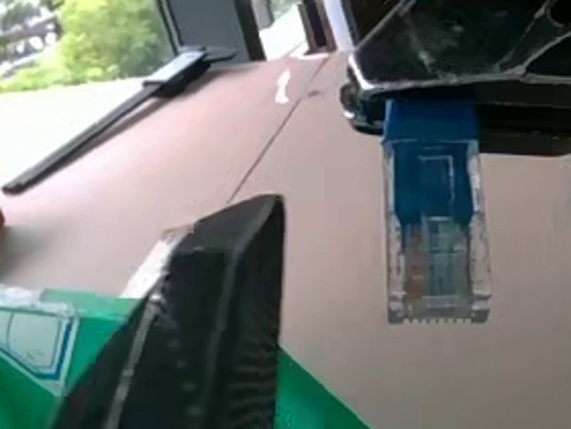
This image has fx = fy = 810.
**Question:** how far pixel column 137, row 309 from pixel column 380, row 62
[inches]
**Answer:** Somewhere around 1.4 inches.

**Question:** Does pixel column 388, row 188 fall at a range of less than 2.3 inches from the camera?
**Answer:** No

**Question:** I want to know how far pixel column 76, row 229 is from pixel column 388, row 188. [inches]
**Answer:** My estimate is 17.1 inches.

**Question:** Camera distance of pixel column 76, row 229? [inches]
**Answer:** Around 19.6 inches.

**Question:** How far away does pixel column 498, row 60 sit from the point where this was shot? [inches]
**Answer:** Roughly 3.3 inches from the viewpoint.

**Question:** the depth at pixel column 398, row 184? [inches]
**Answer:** That's 3.3 inches.

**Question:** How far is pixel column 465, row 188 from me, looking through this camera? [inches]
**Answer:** I'd estimate 3.3 inches.

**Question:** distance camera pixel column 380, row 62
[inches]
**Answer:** The depth is 3.5 inches.

